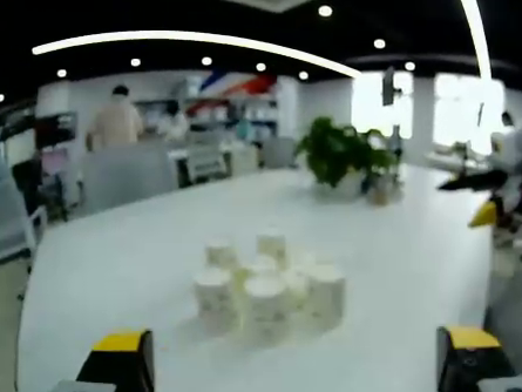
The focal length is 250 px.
1. A caption banner slides in from one edge of the photo. From which edge, top or bottom, must it come to cover the paper cup located at x=214, y=297 before the potted plant located at x=345, y=160?
1: top
2: bottom
2
2. Which way does the potted plant located at x=345, y=160 slide in the picture if it's pulled away from the paper cup located at x=214, y=297, right or left?
1: left
2: right
2
3. If the rule is 'grab the potted plant located at x=345, y=160 unless it is farther from the camera than the paper cup located at x=214, y=297', should the potted plant located at x=345, y=160 be grabbed?
1: yes
2: no
2
4. If I pad the canvas so the potted plant located at x=345, y=160 ends up centred, which side needs no padding, left or right?
1: left
2: right
1
5. If a slot were just wide enough for the potted plant located at x=345, y=160 to pass through, could the paper cup located at x=214, y=297 pass through it too?
1: no
2: yes
2
